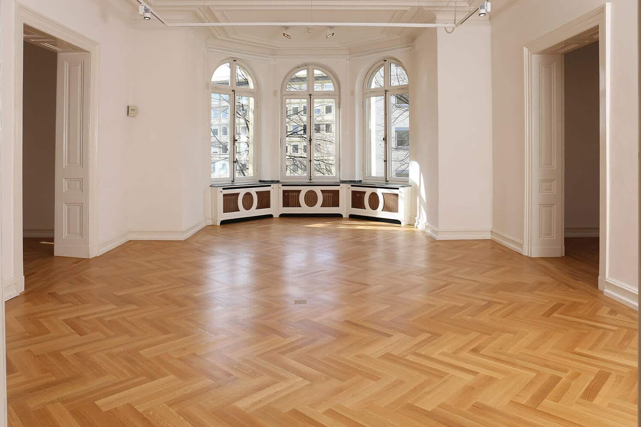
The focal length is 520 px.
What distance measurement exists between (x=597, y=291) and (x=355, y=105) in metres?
7.02

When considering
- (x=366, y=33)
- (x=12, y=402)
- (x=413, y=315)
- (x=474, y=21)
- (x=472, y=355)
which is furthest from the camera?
(x=366, y=33)

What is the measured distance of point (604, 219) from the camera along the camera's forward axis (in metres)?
4.63

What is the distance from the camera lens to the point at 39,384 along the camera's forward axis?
2695mm

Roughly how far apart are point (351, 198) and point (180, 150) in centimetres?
412

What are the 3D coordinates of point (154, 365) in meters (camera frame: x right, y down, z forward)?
(-0.94, 0.86, 2.96)

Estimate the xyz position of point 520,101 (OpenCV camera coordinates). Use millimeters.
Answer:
(2516, -1410, 6582)

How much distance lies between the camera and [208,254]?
6590mm

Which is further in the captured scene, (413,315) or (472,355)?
(413,315)

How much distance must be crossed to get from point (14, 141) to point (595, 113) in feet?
24.9

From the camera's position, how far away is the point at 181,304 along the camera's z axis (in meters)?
4.23

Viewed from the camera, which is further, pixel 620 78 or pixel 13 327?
pixel 620 78

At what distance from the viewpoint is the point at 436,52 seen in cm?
771

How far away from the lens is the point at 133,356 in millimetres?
3088

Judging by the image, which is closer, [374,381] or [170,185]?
[374,381]

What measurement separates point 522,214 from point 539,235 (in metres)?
0.35

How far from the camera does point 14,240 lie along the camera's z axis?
456 centimetres

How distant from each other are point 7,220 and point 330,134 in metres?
7.41

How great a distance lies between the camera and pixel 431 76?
8.09 metres

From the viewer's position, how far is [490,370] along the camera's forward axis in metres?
2.89

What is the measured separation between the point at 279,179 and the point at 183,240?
3.74 m

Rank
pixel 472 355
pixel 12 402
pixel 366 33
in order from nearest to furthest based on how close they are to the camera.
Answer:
1. pixel 12 402
2. pixel 472 355
3. pixel 366 33

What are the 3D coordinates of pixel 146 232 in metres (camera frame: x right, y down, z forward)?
(-2.56, 0.28, 7.71)
